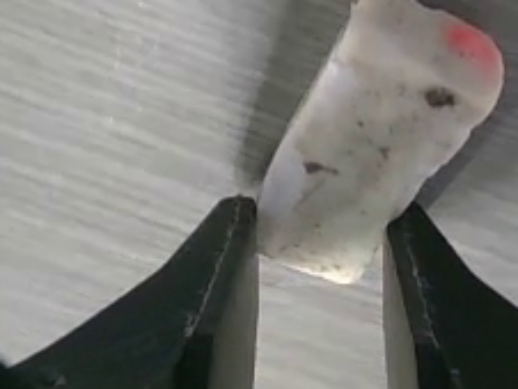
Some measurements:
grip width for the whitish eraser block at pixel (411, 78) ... 0.8 inches
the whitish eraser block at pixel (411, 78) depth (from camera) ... 4.5 inches
